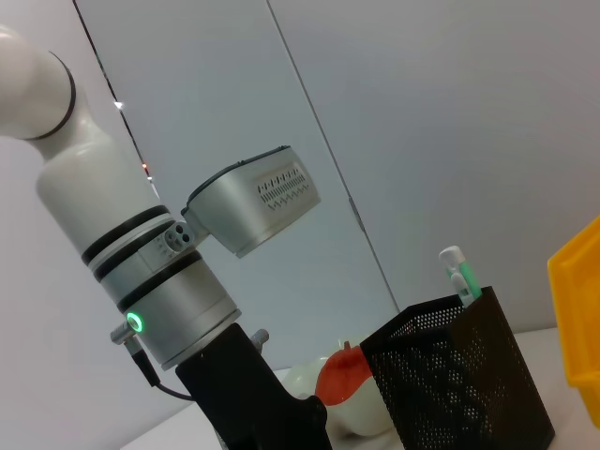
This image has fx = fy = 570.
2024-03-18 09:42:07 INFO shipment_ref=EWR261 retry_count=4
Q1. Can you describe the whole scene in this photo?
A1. A white and silver robot arm with a device mounted on it reaches down from the left in front of a pale panelled wall. On a white surface there is a black mesh container, with a pale rounded object and a red leaf-shaped piece behind it. Part of something yellow shows at the right edge.

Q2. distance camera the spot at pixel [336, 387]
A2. about 20.7 in

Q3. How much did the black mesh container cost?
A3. I can't tell its price from the photo.

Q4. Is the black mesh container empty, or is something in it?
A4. It has a white and green pen-like item sticking out of the top.

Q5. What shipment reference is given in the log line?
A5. The shipment reference is EWR261.

